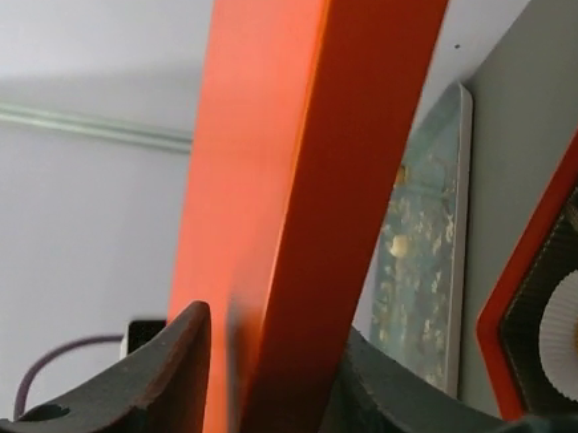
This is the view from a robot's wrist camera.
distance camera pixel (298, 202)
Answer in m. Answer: 0.081 m.
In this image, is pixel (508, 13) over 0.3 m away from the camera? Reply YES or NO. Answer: YES.
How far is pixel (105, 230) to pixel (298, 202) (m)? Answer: 0.811 m.
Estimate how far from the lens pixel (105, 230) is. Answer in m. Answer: 0.835 m.
